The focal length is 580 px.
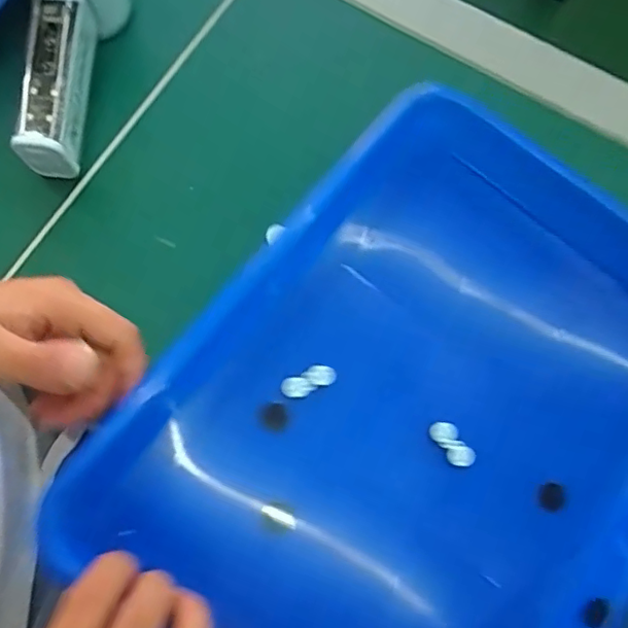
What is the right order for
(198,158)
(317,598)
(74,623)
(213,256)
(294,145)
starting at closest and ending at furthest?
(74,623), (317,598), (294,145), (198,158), (213,256)

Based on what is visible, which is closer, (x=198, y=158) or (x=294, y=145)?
(x=294, y=145)

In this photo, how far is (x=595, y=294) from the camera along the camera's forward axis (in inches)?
13.96

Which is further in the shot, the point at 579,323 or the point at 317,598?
the point at 317,598

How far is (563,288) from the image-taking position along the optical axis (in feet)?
1.202

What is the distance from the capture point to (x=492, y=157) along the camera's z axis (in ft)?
1.155

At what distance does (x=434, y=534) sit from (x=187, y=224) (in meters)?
0.454

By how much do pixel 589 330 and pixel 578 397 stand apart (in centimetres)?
4.5

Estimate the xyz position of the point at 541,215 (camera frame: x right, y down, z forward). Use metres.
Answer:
(0.135, -0.057, 0.355)

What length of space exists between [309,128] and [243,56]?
0.267ft

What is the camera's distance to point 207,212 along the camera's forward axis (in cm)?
68.3

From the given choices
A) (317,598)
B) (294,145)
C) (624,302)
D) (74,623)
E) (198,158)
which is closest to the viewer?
(74,623)

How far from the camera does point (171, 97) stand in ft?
1.961

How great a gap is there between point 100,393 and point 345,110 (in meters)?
0.340

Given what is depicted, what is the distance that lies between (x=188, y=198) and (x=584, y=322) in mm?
461

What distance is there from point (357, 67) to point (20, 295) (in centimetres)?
32.2

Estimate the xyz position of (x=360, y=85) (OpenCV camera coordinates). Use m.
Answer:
(0.037, -0.180, 0.487)

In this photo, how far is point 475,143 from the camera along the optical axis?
13.87 inches

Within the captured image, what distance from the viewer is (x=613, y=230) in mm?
336

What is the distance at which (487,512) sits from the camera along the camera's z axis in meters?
0.413

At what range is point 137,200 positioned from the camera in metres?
0.691

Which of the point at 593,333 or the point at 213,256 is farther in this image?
the point at 213,256

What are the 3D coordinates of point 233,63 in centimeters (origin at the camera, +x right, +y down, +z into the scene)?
(-7.2, -21.9, 54.0)
